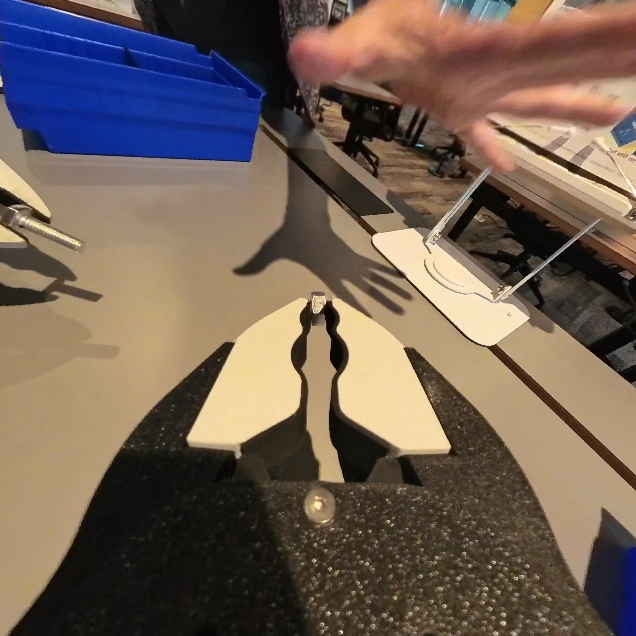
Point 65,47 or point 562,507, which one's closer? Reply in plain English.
Point 562,507, it seems.
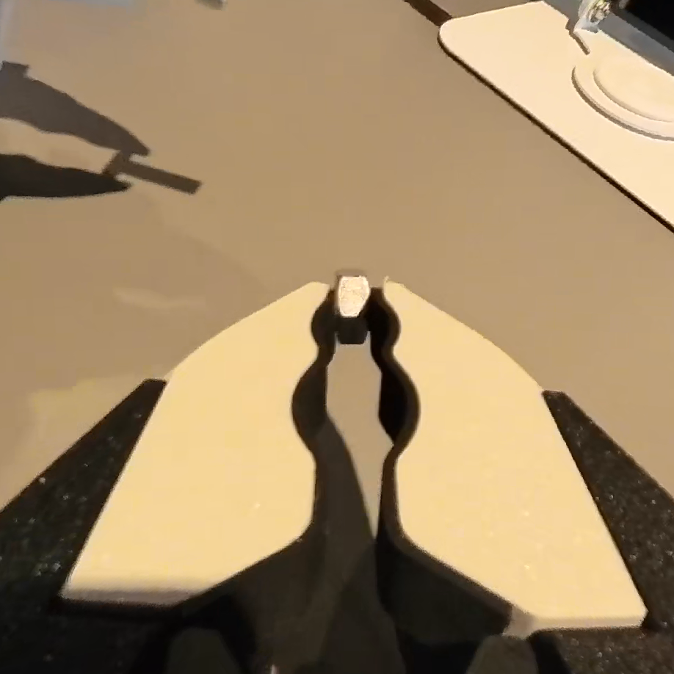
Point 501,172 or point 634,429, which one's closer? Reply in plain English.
Point 634,429, it seems.
